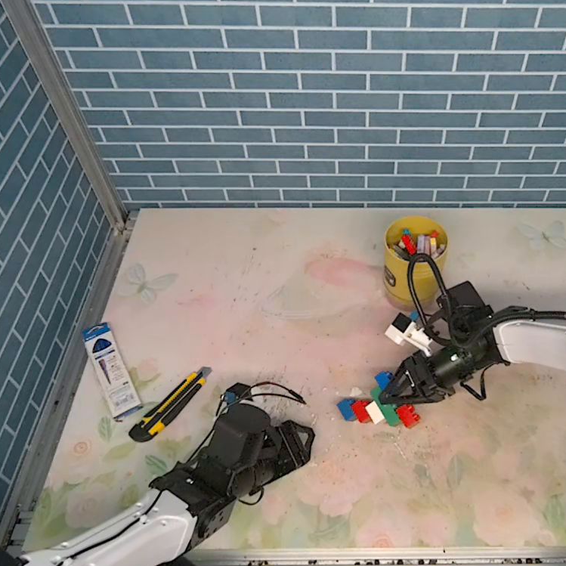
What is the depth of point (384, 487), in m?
0.863
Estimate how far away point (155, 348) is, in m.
1.009
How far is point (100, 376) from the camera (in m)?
0.963
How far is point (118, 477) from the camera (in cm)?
86.9
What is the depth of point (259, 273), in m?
1.133
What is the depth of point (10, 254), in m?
0.889
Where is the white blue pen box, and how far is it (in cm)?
(115, 381), 95.9 cm
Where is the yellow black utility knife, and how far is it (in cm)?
(153, 422), 90.8 cm
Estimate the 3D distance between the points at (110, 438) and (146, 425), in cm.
6.6
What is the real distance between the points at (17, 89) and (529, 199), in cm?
101.0
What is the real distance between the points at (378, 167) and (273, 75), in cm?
29.3
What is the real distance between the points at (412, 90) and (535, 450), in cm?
66.3
